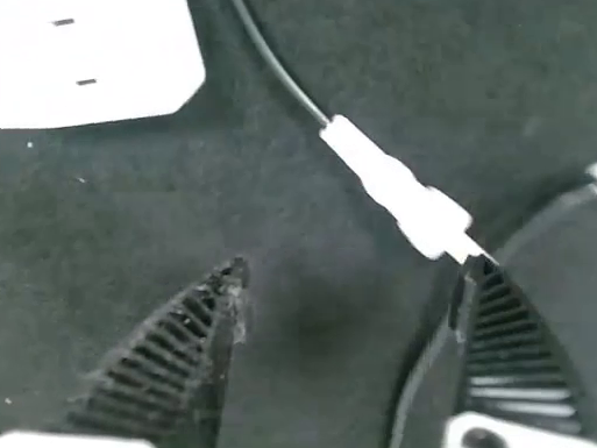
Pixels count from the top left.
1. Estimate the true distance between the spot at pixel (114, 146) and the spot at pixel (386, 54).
About 7.3 cm apart.
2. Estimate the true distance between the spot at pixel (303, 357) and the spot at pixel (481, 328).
About 8.3 cm apart.
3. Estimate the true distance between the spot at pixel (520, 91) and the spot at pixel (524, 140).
About 1.4 cm apart.
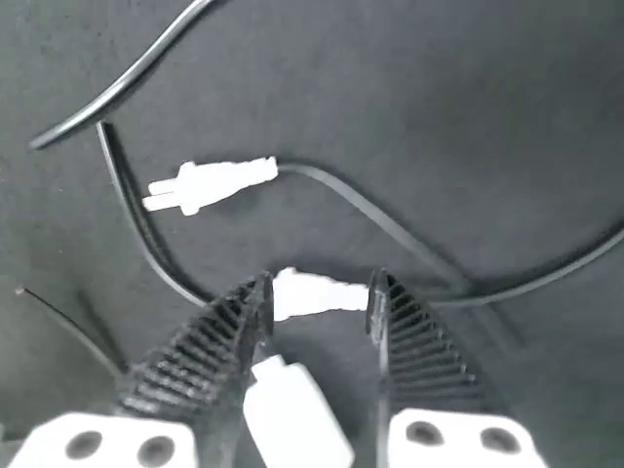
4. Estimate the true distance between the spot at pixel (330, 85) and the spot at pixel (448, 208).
About 6.6 cm apart.
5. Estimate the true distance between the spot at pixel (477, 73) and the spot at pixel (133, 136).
About 14.0 cm apart.
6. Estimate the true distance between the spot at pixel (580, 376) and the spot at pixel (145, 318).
About 18.9 cm apart.
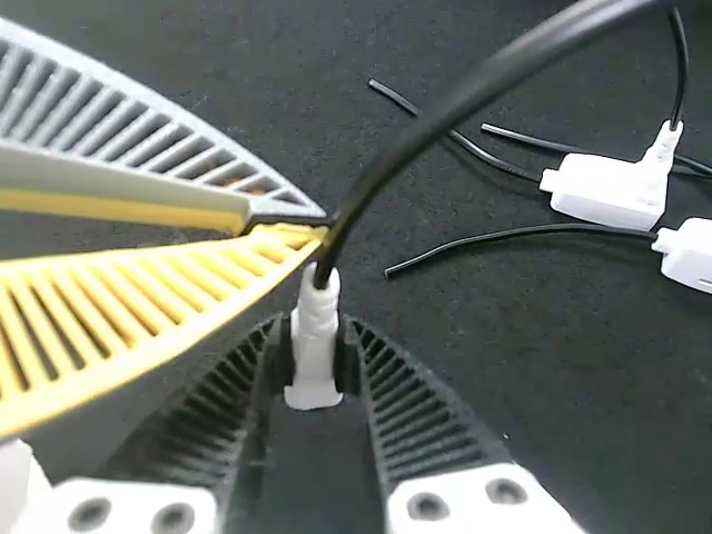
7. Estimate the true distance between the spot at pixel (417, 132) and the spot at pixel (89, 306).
About 5.1 cm apart.
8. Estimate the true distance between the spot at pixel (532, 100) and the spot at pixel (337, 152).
About 12.3 cm apart.
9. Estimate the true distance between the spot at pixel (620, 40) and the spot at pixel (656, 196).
About 15.4 cm apart.
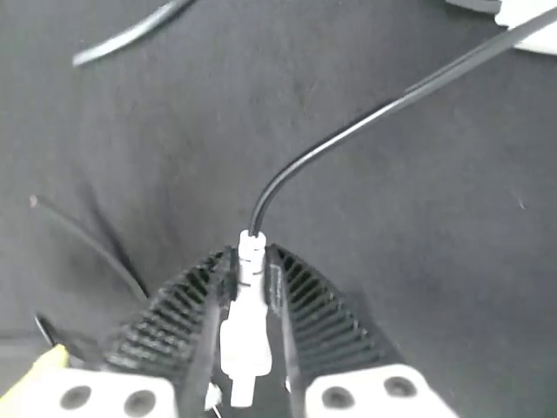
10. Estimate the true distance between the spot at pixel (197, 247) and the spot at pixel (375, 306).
About 10.9 cm apart.
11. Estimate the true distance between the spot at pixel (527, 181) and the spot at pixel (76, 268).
About 25.9 cm apart.
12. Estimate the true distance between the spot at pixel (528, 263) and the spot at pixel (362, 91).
About 12.6 cm apart.
